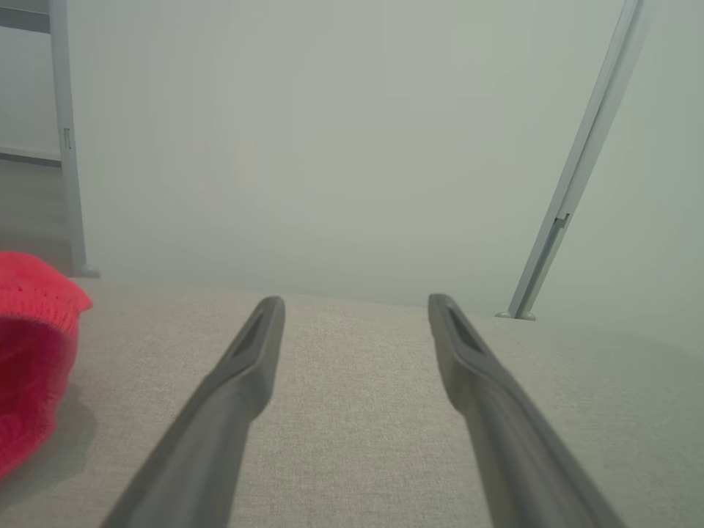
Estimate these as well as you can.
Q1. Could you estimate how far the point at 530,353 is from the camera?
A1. About 440 millimetres.

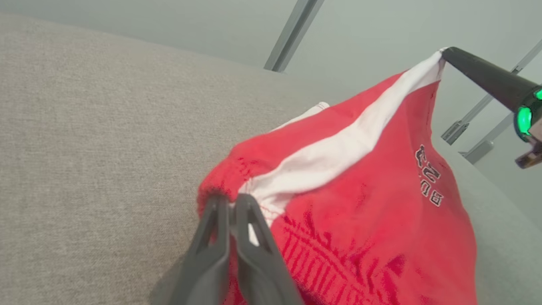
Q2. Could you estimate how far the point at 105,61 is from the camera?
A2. About 262 millimetres.

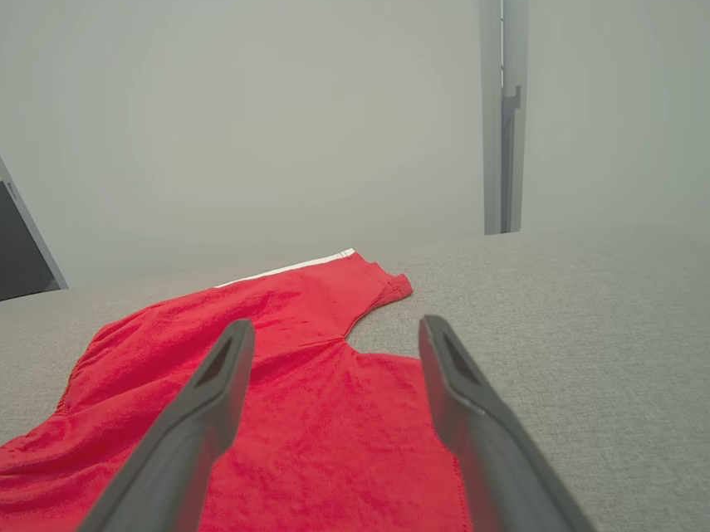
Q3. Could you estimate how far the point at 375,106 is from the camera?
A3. About 728 millimetres.

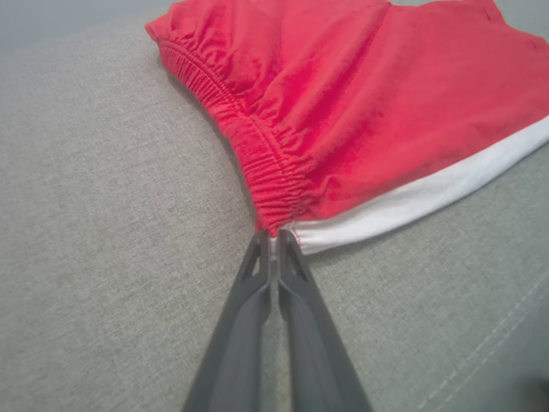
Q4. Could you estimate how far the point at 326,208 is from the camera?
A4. About 125 millimetres.

